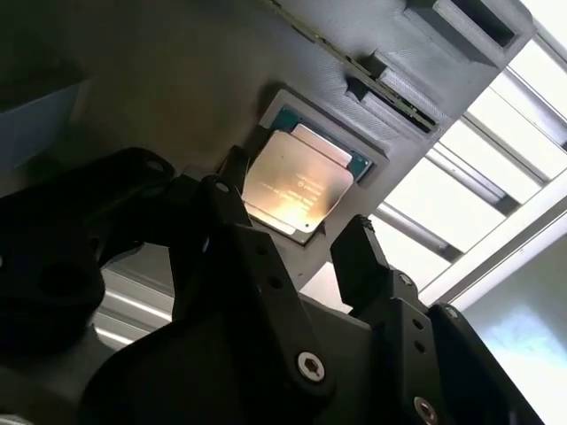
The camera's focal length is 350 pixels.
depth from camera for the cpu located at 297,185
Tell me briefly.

The camera sees the cpu located at 297,185 at a depth of 6.1 inches.

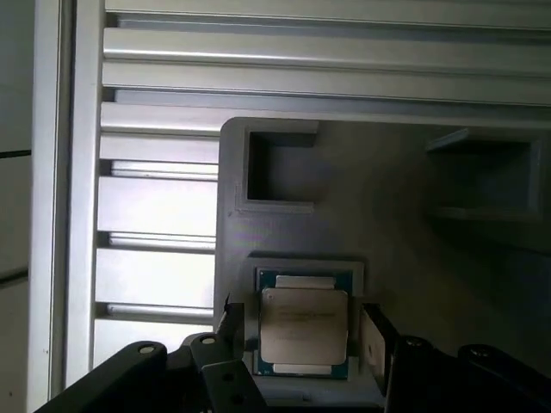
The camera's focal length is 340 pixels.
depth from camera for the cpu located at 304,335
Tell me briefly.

The camera sees the cpu located at 304,335 at a depth of 6.5 inches.

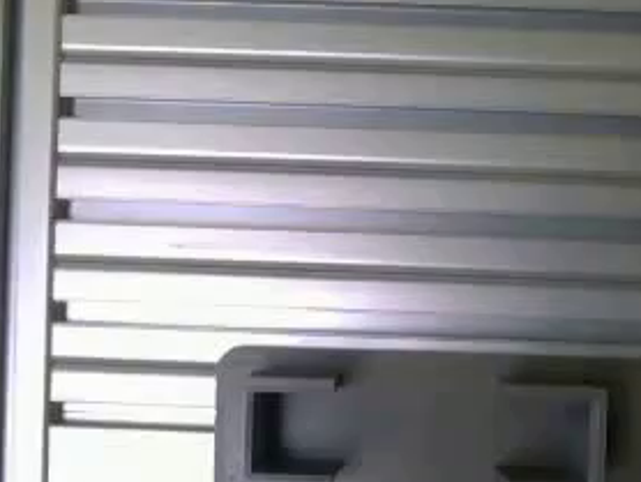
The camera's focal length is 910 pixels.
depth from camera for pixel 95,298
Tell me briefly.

The camera sees pixel 95,298 at a depth of 14.3 inches.

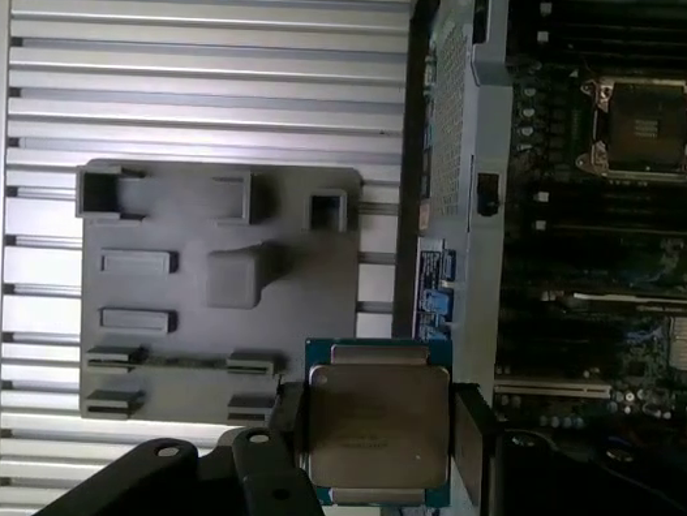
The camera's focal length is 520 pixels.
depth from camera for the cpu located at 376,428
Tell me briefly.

The camera sees the cpu located at 376,428 at a depth of 6.2 inches.

